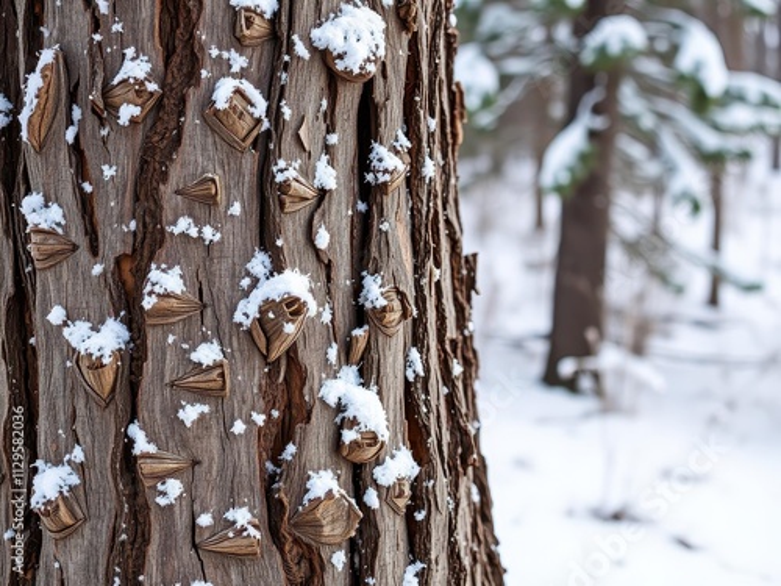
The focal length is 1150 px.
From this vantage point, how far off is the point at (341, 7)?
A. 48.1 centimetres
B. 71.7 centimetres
B
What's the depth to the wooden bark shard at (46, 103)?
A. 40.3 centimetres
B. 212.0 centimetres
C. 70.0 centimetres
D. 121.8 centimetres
C
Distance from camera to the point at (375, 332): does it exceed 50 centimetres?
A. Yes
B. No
A
